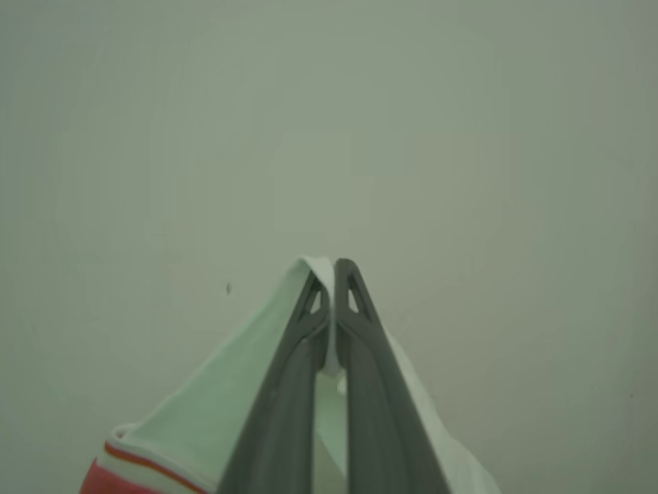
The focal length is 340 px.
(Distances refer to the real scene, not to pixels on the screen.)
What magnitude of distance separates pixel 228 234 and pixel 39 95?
166mm

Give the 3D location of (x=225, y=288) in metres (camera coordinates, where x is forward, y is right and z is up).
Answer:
(0.275, -0.087, -0.035)

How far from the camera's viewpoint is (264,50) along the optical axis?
0.284m

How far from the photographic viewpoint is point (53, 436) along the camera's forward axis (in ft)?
0.763

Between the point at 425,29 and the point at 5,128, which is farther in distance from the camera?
the point at 425,29

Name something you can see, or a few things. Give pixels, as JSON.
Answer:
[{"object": "red band", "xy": [114, 480]}]

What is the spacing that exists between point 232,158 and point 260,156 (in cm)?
2.4

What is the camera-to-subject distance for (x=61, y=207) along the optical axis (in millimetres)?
234

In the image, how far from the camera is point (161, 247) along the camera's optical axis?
0.258 metres

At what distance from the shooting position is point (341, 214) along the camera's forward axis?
12.11 inches

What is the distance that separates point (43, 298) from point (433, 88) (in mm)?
379

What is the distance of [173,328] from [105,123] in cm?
16.4

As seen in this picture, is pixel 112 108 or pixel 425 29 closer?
pixel 112 108

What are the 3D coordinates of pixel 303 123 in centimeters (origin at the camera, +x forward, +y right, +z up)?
(29.3, -2.2, 10.8)

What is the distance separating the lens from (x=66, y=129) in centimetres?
23.5

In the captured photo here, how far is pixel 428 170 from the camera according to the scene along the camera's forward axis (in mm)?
336

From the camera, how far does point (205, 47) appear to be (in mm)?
271
